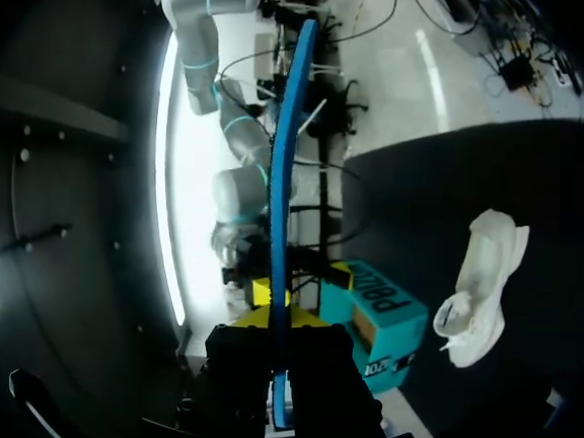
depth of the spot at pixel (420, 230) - 46 cm.
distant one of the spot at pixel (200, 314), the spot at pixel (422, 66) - The spot at pixel (200, 314).
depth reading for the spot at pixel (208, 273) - 319 cm.
